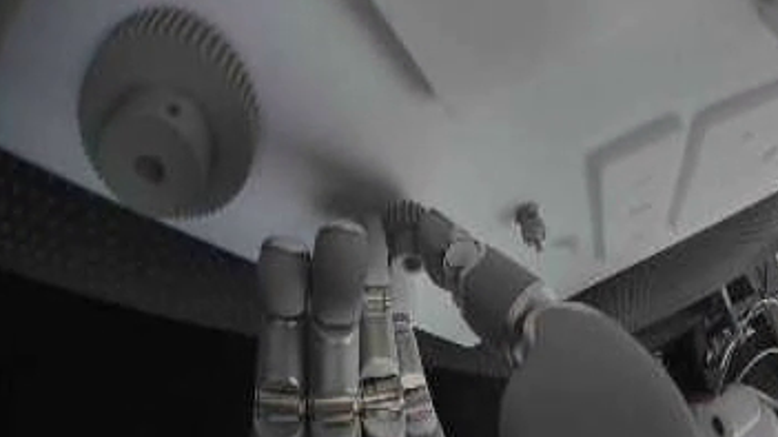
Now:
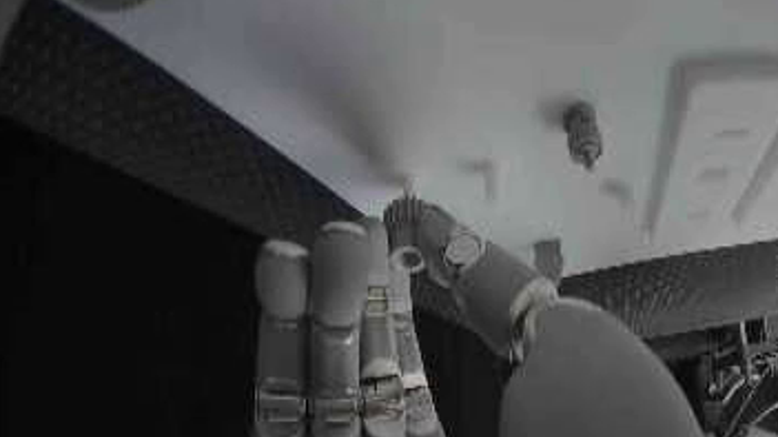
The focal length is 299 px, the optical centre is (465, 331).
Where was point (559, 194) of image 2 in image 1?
[523, 259]
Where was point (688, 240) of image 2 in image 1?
[637, 253]
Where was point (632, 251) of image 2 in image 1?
[593, 276]
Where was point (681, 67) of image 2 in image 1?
[590, 158]
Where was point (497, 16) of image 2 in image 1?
[460, 175]
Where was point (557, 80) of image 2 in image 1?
[506, 197]
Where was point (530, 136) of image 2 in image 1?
[494, 233]
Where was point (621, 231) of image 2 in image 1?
[579, 266]
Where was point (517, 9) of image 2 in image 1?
[472, 168]
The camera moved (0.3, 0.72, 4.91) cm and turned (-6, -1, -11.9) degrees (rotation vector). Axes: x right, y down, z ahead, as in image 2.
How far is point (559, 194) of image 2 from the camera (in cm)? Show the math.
Same point in image 1: (523, 259)
Lens distortion: too large to triangulate
Depth by eye ≈ 14.8 cm
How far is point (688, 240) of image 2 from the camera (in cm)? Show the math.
Same point in image 1: (637, 253)
Lens distortion: too large to triangulate
Depth by eye ≈ 18.4 cm
